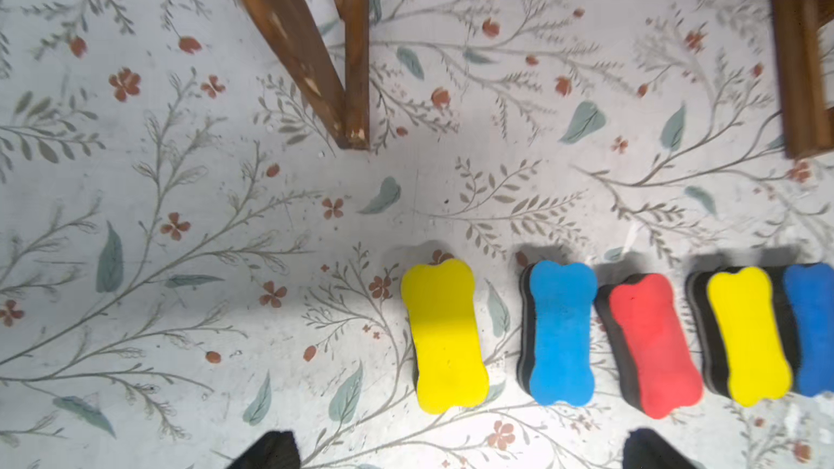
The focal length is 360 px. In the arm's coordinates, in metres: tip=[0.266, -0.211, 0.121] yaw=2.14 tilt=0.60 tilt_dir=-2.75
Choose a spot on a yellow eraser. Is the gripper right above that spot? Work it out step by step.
Yellow eraser: pixel (435, 286)
Going straight down, the gripper lands at: (433, 371)
Offset right in the image ≈ 0.001 m
Offset up in the image ≈ 0.040 m
Image right, in the arm's axes = (cos(yaw), sin(yaw)) = (cos(2.14), sin(2.14)) = (-0.539, 0.842)
Image up, in the arm's axes = (-sin(yaw), cos(yaw)) = (-0.842, -0.539)
Move = offset right * image right + offset up * image up = 0.001 * (-0.539, 0.842) + 0.040 * (-0.842, -0.539) = (-0.034, -0.021) m
Target = tip + move = (0.266, -0.211) + (-0.034, -0.021) = (0.232, -0.232) m
Length of the move = sqrt((-0.034)^2 + (-0.021)^2) = 0.040 m
Lined up (within 0.02 m)? 0.040 >= 0.02, so no
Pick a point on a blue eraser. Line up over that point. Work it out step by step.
Blue eraser: pixel (810, 281)
Going straight down, the gripper lands at: (433, 371)
Offset right in the image ≈ 0.214 m
Offset up in the image ≈ 0.042 m
Image right, in the arm's axes = (cos(yaw), sin(yaw)) = (cos(2.14), sin(2.14)) = (-0.539, 0.842)
Image up, in the arm's axes = (-sin(yaw), cos(yaw)) = (-0.842, -0.539)
Move = offset right * image right + offset up * image up = 0.214 * (-0.539, 0.842) + 0.042 * (-0.842, -0.539) = (-0.151, 0.158) m
Target = tip + move = (0.266, -0.211) + (-0.151, 0.158) = (0.115, -0.053) m
Length of the move = sqrt((-0.151)^2 + 0.158^2) = 0.219 m
Lined up before moving (within 0.02 m)? 0.219 >= 0.02, so no
